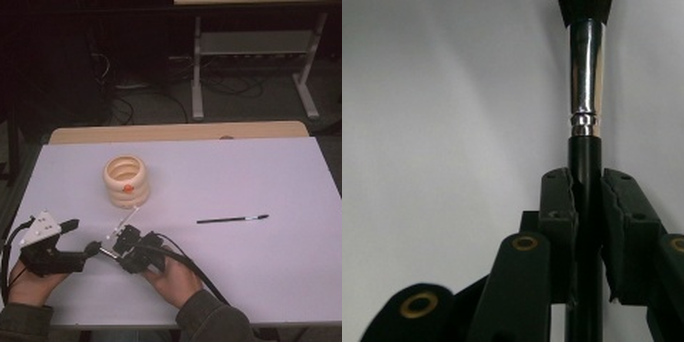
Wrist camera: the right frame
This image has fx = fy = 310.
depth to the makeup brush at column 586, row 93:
9.5cm
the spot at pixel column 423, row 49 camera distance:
15.5cm
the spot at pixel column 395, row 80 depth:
15.4cm
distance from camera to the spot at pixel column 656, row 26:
13.2cm
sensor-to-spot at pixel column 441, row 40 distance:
15.4cm
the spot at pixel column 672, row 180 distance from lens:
11.6cm
